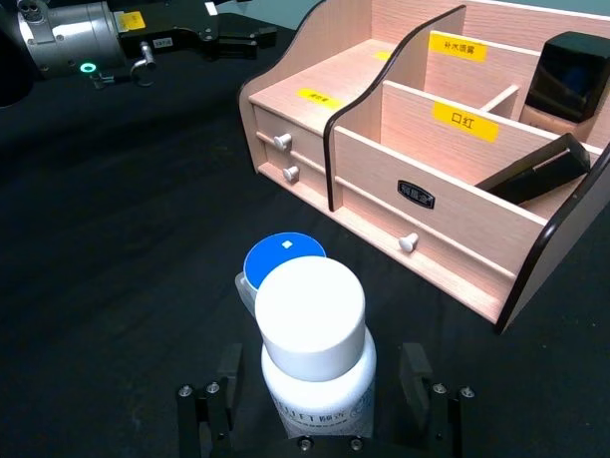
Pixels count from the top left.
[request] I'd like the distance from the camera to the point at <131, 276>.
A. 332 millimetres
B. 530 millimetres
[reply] A
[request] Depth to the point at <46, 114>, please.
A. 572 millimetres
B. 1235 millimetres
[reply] A
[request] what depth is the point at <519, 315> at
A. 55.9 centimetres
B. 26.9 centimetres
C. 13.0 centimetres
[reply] B
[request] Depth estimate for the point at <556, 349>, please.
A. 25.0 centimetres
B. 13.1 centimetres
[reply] A
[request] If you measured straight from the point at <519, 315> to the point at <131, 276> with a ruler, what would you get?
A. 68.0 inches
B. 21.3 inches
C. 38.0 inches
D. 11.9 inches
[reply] D
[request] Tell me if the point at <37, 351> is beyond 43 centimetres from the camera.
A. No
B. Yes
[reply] A
